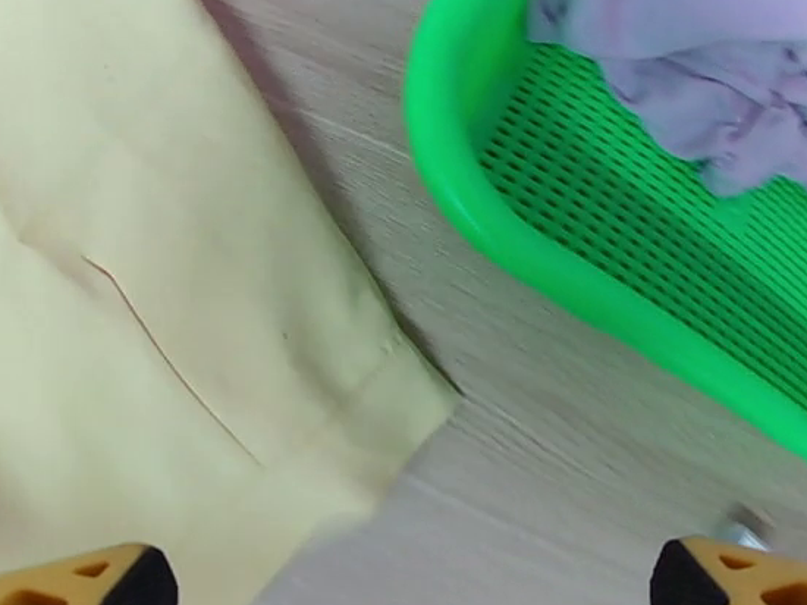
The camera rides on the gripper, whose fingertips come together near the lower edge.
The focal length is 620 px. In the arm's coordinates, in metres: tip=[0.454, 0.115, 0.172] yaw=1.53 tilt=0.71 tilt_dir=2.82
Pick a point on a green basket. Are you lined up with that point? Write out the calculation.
Green basket: pixel (459, 185)
Spot straight below the gripper: (322, 475)
Error right in the image ≈ 0.028 m
Error up in the image ≈ 0.090 m
Image right, in the arm's axes = (cos(yaw), sin(yaw)) = (cos(1.53), sin(1.53)) = (0.041, 0.999)
Image up, in the arm's axes = (-sin(yaw), cos(yaw)) = (-0.999, 0.041)
Move = error right × image right + error up × image up = 0.028 × (0.041, 0.999) + 0.090 × (-0.999, 0.041) = (-0.089, 0.032) m
Goal = tip + move = (0.454, 0.115) + (-0.089, 0.032) = (0.365, 0.147) m
Distance to move = √((-0.089)² + 0.032²) = 0.095 m
Lined up (within 0.02 m)? 0.095 ≥ 0.02, so no
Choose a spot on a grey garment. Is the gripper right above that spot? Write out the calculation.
Grey garment: pixel (680, 9)
Spot straight below the gripper: (322, 475)
Error right in the image ≈ 0.152 m
Error up in the image ≈ 0.203 m
Image right, in the arm's axes = (cos(yaw), sin(yaw)) = (cos(1.53), sin(1.53)) = (0.041, 0.999)
Image up, in the arm's axes = (-sin(yaw), cos(yaw)) = (-0.999, 0.041)
Move = error right × image right + error up × image up = 0.152 × (0.041, 0.999) + 0.203 × (-0.999, 0.041) = (-0.197, 0.160) m
Goal = tip + move = (0.454, 0.115) + (-0.197, 0.160) = (0.257, 0.275) m
Distance to move = √((-0.197)² + 0.160²) = 0.254 m
Lined up (within 0.02 m)? 0.254 ≥ 0.02, so no
